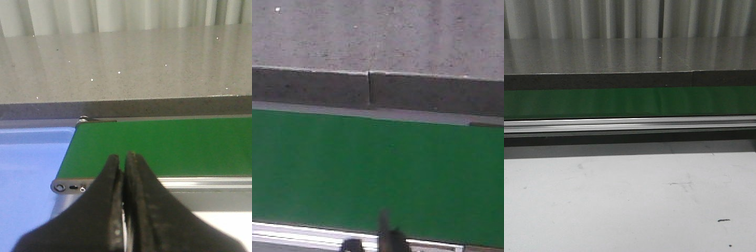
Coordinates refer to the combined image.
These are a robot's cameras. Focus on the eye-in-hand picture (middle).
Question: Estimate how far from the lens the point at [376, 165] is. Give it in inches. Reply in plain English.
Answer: The camera sees the point at [376, 165] at a depth of 17.6 in.

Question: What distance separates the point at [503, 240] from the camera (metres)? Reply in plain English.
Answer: The distance between the lens and the point at [503, 240] is 0.375 m.

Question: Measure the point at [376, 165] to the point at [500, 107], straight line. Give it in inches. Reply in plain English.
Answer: Measured point to point, the point at [376, 165] and the point at [500, 107] are 6.1 in apart.

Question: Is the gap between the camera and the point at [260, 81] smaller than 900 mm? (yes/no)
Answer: yes

